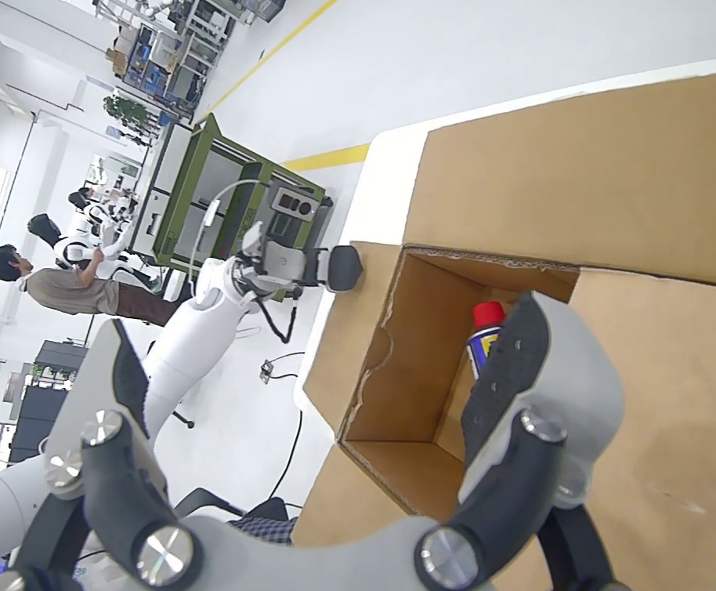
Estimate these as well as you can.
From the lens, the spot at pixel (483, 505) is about 6.5 centimeters away.
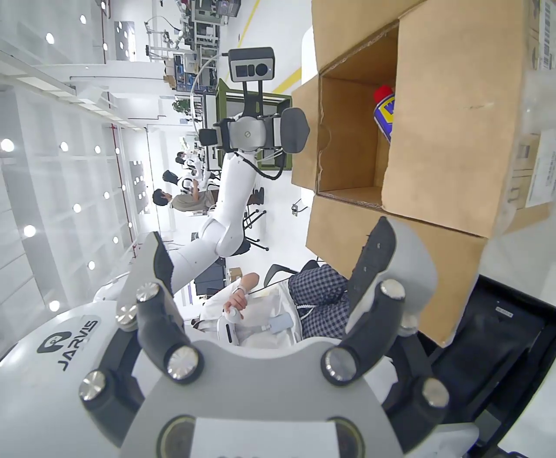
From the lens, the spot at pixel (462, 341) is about 54.6 centimeters away.
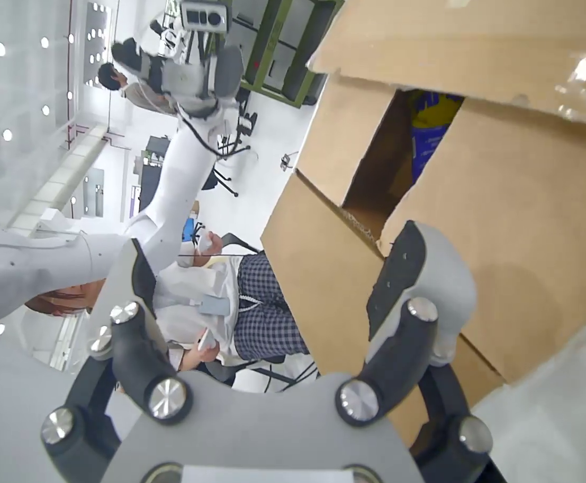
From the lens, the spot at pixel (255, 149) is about 254.9 centimeters away.
